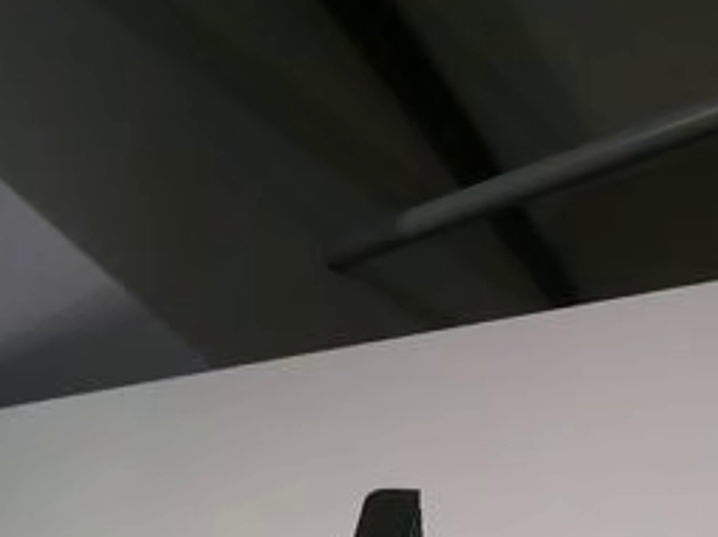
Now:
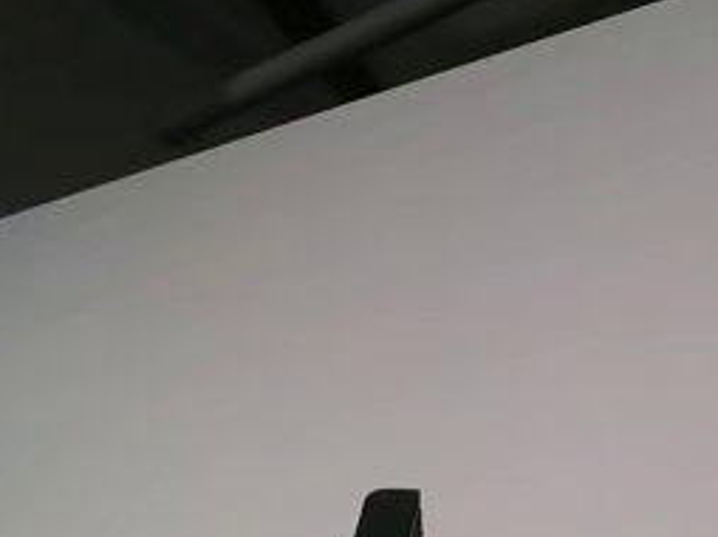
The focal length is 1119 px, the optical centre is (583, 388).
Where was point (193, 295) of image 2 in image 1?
[425, 489]
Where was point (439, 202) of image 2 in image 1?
[682, 431]
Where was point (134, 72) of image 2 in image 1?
[307, 200]
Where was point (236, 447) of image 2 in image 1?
out of view
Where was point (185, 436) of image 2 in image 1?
out of view
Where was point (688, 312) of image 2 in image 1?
out of view
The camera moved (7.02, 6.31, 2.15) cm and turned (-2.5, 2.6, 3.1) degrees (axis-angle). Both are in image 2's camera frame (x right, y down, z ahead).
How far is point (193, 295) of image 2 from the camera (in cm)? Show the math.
Match in image 1: (425, 489)
Lens distortion: small
With the camera's turn undone = (425, 489) rotated by (2.5, -2.6, -3.1) degrees = (378, 450)
Shift in x = 378 − 193 = 185 px
Pixels from centre = 378 − 583 = -205 px
Depth = (focal length × move right − pixels from centre × move ahead) ÷ shift = (1119 × 7.02 − (-205) × 2.15) ÷ 185 = (7855.38 − (-440.75)) ÷ 185 = 8296.13 ÷ 185 = 44.8 cm
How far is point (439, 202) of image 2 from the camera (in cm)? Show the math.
Match in image 1: (682, 431)
Lens distortion: small
With the camera's turn undone = (682, 431) rotated by (2.5, -2.6, -3.1) degrees = (632, 378)
Shift in x = 632 − 439 = 193 px
Pixels from centre = 632 − 583 = 49 px
Depth = (focal length × move right − pixels from centre × move ahead) ÷ shift = (1119 × 7.02 − 49 × 2.15) ÷ 193 = (7855.38 − 105.35) ÷ 193 = 7750.03 ÷ 193 = 40.2 cm
